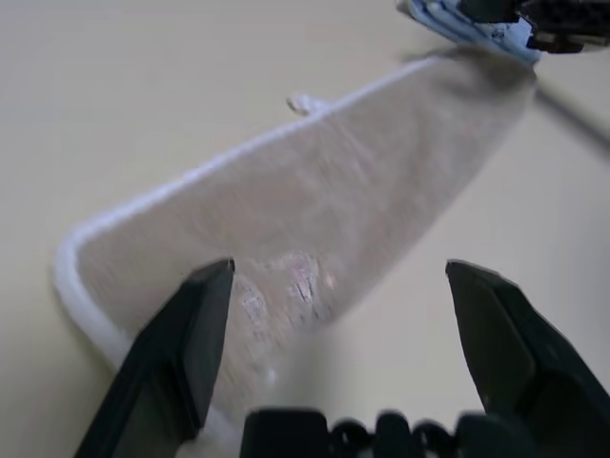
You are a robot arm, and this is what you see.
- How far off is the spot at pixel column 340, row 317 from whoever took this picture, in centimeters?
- It's about 19.3 centimeters away.
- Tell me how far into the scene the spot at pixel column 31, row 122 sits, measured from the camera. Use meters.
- The camera is 0.206 meters from the spot at pixel column 31, row 122.
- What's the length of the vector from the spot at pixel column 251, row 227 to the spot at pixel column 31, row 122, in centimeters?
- The distance is about 13.8 centimeters.
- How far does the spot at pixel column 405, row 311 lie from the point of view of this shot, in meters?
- About 0.207 meters.
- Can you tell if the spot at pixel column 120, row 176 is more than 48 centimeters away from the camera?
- no
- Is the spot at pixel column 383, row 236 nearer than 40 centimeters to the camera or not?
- yes
